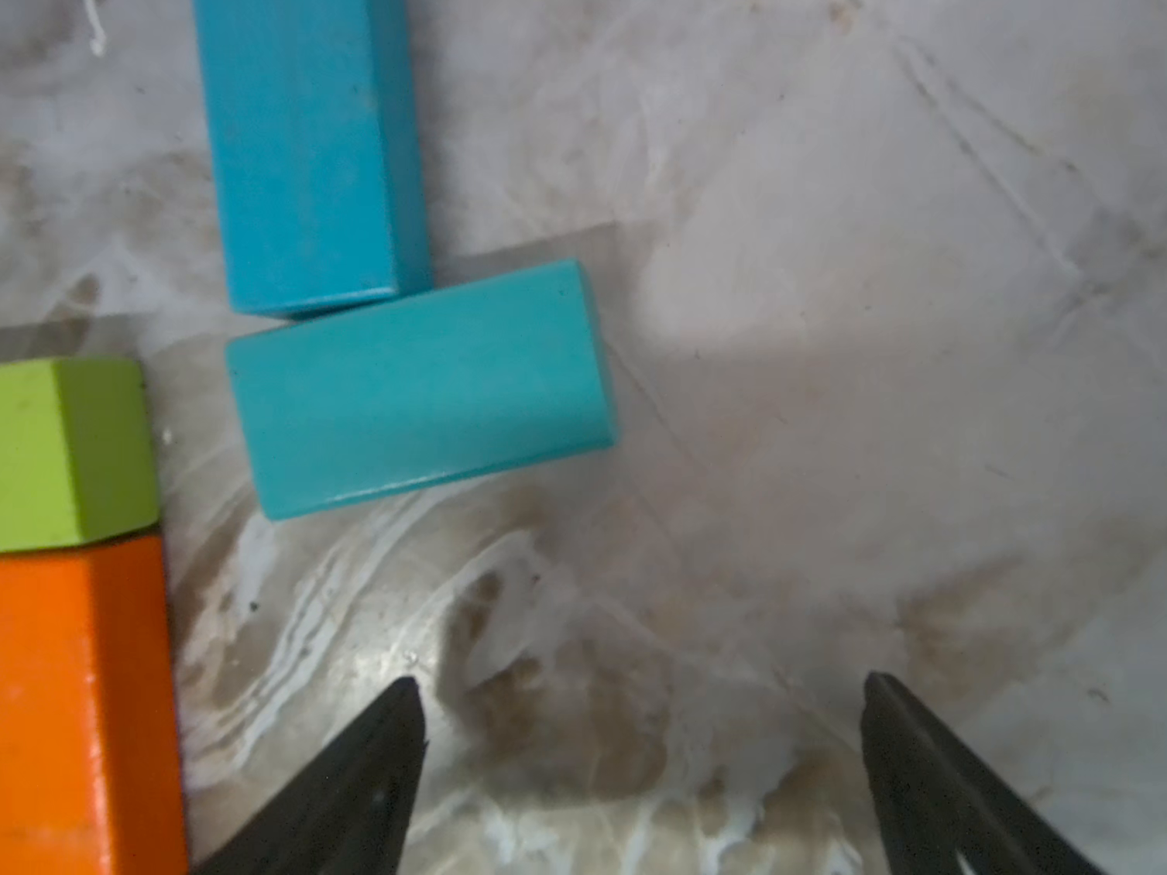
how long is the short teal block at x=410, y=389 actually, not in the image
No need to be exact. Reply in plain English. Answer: It's 6 cm long.
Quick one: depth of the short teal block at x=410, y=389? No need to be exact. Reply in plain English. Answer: Approximately 8 cm.
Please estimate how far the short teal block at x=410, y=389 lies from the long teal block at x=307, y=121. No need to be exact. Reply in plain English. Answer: 4 cm or so.
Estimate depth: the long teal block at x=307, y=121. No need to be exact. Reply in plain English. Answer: I'd say 8 cm.
